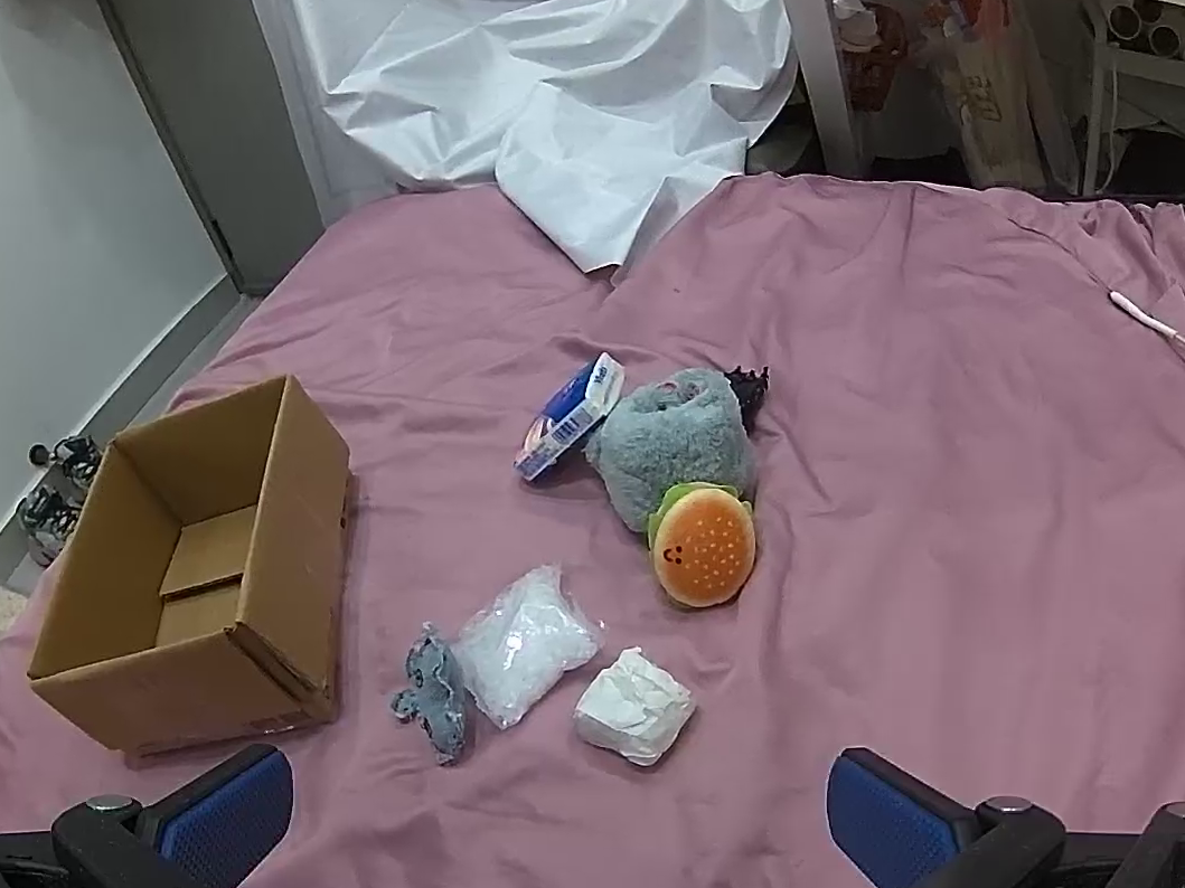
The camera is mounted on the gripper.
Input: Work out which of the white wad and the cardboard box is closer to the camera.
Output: the white wad
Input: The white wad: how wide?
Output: approx. 4.5 cm
